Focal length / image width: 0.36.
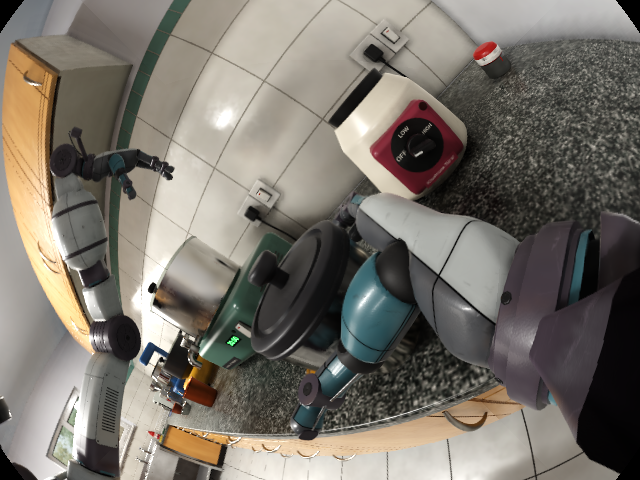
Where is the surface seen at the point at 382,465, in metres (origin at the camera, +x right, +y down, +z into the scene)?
(0.307, 1.106, 0.707)

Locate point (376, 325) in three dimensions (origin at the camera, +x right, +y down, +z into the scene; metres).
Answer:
(0.026, 0.039, 0.097)

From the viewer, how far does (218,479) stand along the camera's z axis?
1.57 metres

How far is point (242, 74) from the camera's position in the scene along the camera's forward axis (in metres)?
0.48

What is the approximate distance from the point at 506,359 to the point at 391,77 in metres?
0.33

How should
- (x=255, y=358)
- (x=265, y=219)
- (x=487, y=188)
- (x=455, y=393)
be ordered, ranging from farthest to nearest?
(x=265, y=219) > (x=255, y=358) > (x=487, y=188) > (x=455, y=393)

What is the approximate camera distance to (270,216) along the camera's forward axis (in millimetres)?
713

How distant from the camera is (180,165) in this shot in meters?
0.63

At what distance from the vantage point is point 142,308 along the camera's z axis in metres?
1.16

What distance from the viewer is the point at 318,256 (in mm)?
158

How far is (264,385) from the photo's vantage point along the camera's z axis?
40.1 cm

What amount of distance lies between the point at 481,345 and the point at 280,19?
69.7 cm

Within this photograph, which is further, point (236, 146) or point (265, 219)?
point (265, 219)

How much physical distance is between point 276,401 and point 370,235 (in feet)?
1.18

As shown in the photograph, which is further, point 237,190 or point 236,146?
point 237,190

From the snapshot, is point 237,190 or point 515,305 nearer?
point 515,305

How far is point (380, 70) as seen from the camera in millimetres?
448

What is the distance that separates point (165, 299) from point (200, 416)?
2.180ft

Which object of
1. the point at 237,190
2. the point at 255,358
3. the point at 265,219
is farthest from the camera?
the point at 265,219

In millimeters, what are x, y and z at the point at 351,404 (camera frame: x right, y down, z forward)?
(34, 179, 204)

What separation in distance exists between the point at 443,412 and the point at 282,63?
0.78 metres

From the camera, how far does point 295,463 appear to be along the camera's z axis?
110.2 centimetres

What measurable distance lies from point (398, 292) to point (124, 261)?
1.37 meters
